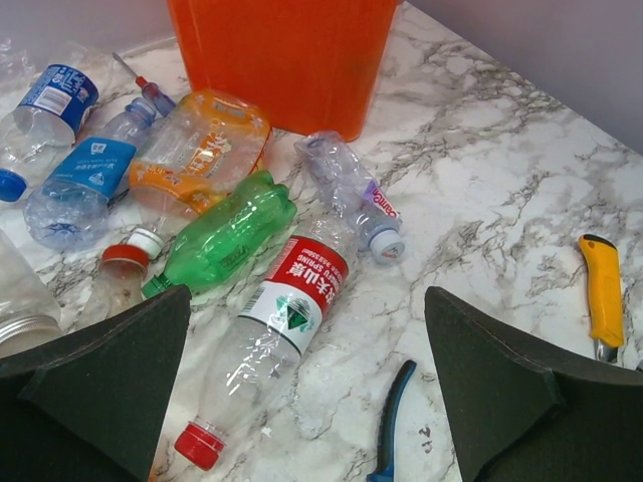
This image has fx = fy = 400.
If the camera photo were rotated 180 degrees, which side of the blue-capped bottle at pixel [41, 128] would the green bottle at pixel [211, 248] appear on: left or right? left
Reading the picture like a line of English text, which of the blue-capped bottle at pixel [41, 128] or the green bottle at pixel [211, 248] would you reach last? the green bottle
